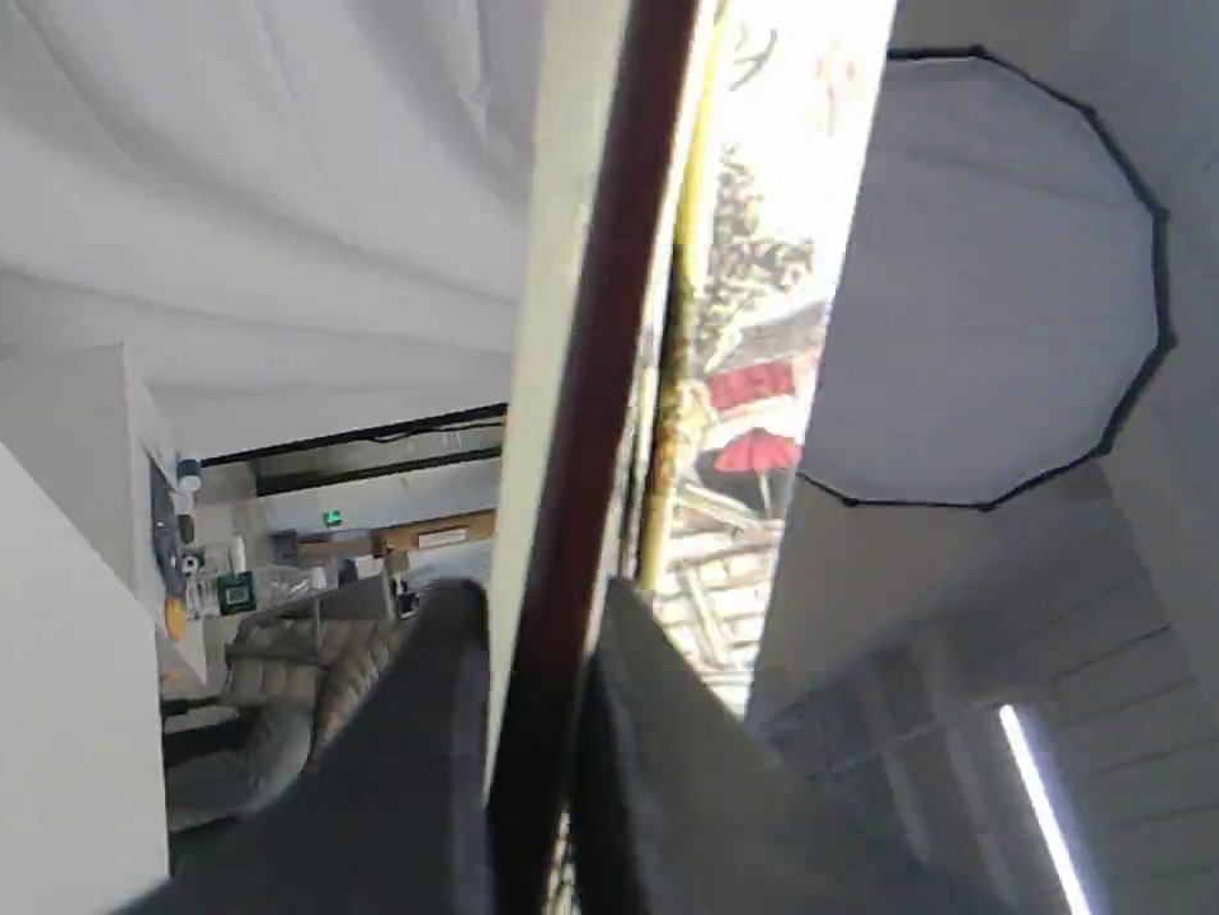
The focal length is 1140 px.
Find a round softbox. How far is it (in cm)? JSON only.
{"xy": [997, 345], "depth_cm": 208.6}
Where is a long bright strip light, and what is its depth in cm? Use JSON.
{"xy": [1008, 713], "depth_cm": 470.1}
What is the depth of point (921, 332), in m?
2.099
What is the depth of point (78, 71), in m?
1.405
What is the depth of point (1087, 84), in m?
3.535
